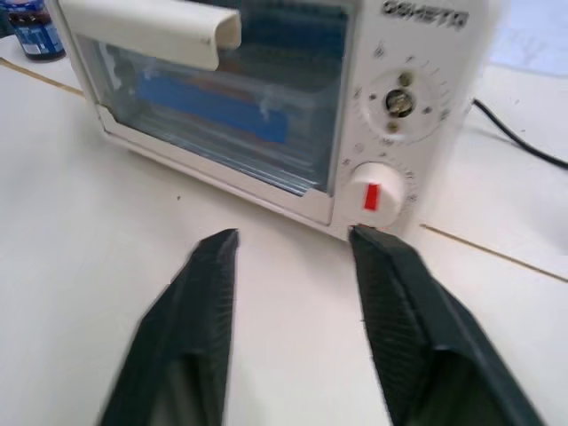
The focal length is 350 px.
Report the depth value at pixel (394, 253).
7.5 cm
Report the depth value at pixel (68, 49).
29.9 cm
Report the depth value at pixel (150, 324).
6.3 cm
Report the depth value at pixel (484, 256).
27.1 cm
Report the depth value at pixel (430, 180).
20.1 cm
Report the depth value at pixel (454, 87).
16.4 cm
